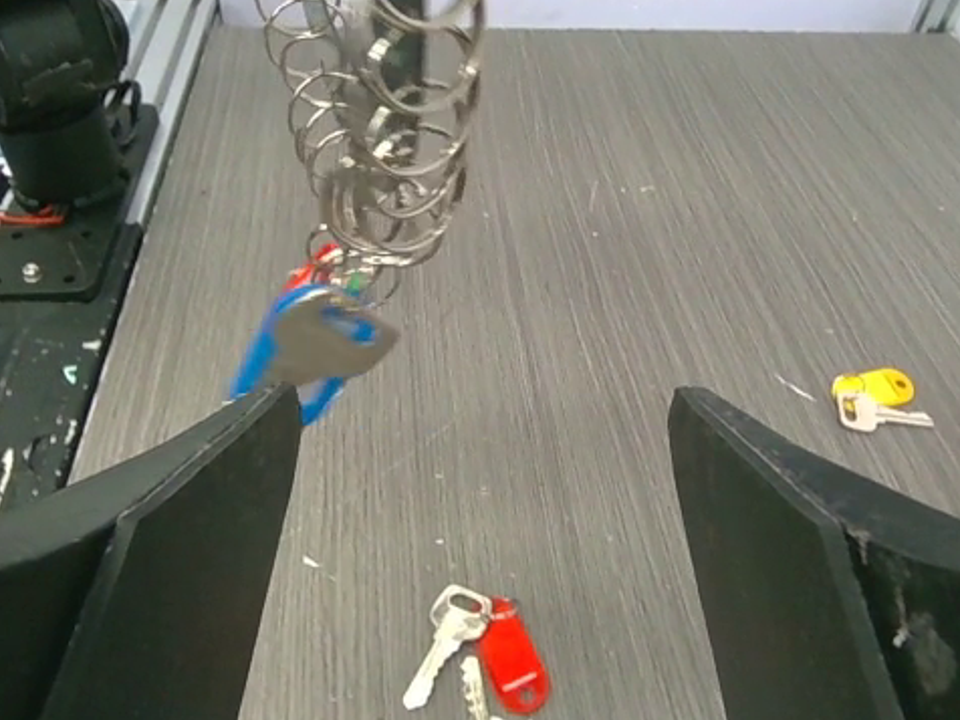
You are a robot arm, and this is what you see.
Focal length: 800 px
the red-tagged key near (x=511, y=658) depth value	32.2 cm
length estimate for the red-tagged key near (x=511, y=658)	4.0 cm
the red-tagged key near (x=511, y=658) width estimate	2.0 cm
